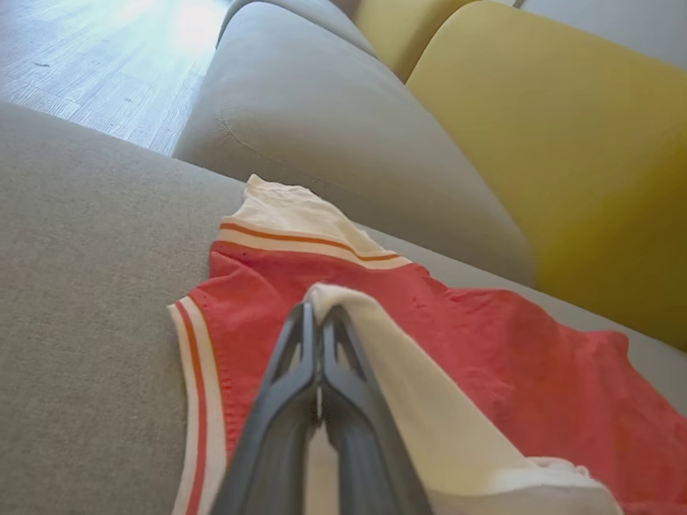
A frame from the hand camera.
**Work out how far the spot at (496,347) is from the camera's viewpoint. Use a full sentence.**
Relative to the camera, the spot at (496,347) sits at a depth of 11 inches.

**Which has the larger depth value, the spot at (570,99) or the spot at (483,260)? Use a full sentence.**
Between the spot at (570,99) and the spot at (483,260), the greater distance from the camera belongs to the spot at (570,99).

**How far back from the lens is the spot at (369,148)? Use a full sentence.**
The spot at (369,148) appears at a camera distance of 25 inches.

**farther from camera: the spot at (487,100) or the spot at (664,92)? Use a full sentence.**
Given the spot at (487,100) and the spot at (664,92), the farther one from the lens is the spot at (487,100).

**the depth at the spot at (669,227)? Use a full sentence.**
From the viewpoint of this photo, the spot at (669,227) is 26 inches away.

**Quick check: how far is the spot at (664,92) from the spot at (369,148)? Use a full sentence.**
From the spot at (664,92) to the spot at (369,148) it is 19 inches.

